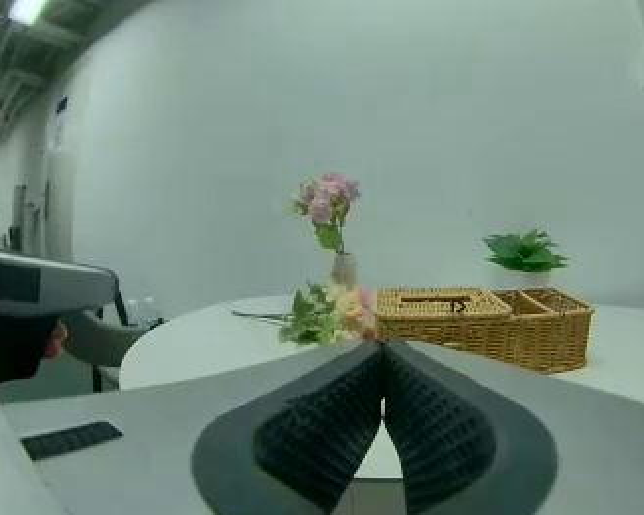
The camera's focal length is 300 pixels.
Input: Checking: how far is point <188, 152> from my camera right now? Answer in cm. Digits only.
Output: 123.3
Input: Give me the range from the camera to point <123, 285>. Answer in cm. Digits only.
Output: 166.6
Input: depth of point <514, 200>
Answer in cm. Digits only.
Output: 63.0
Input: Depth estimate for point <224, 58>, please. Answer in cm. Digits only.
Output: 108.1
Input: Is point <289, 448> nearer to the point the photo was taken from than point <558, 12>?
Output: yep
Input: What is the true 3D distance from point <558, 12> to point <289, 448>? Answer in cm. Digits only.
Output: 100.1
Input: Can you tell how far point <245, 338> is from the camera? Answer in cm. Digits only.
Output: 55.1
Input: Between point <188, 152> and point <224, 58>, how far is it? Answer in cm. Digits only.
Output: 43.4
